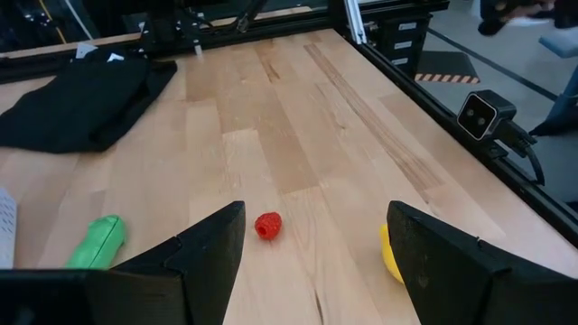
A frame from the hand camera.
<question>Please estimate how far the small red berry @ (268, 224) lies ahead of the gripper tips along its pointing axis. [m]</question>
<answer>Around 0.14 metres</answer>
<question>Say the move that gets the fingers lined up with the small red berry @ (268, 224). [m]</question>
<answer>0.03 metres to the left, 0.09 metres down</answer>
